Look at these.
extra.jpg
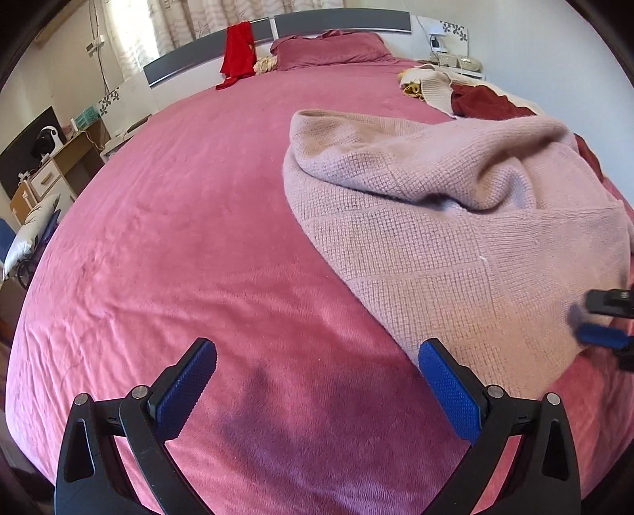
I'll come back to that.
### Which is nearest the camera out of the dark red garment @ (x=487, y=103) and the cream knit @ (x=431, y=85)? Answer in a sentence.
The dark red garment is nearer the lens.

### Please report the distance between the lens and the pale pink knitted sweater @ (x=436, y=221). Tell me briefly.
0.174 metres from the camera.

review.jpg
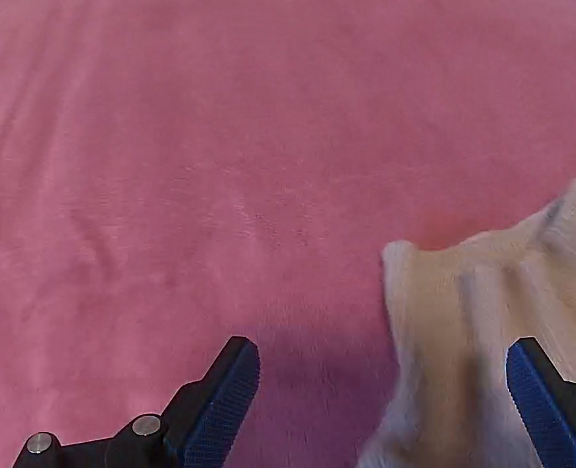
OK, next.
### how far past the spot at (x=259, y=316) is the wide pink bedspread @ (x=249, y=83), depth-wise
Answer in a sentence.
The wide pink bedspread @ (x=249, y=83) is farther by 0.088 metres.

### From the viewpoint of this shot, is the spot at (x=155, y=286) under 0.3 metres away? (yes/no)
Yes.

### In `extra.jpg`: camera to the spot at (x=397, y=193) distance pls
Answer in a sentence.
It's roughly 0.182 metres from the lens.

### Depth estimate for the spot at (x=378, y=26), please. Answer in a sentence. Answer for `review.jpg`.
It's about 0.301 metres away.

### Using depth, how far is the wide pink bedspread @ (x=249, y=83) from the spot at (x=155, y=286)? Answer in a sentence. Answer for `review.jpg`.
My estimate is 0.148 metres.

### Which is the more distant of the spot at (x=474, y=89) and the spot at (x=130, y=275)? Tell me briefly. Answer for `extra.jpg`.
The spot at (x=474, y=89), I'd say.

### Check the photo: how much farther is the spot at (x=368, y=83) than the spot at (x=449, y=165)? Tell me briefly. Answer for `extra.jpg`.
Looks like 0.388 metres.

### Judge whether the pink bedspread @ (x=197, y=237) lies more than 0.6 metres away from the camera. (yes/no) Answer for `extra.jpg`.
No.

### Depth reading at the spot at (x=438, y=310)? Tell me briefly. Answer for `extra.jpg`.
Approximately 0.145 metres.

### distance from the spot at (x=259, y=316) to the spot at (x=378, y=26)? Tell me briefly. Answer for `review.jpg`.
Close to 0.257 metres.

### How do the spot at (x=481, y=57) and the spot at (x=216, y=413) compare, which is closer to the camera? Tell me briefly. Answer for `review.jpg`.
Should be the spot at (x=216, y=413).

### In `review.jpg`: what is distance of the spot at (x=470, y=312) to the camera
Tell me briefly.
Roughly 0.156 metres.

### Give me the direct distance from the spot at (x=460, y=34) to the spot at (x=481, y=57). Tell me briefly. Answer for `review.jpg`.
0.038 metres

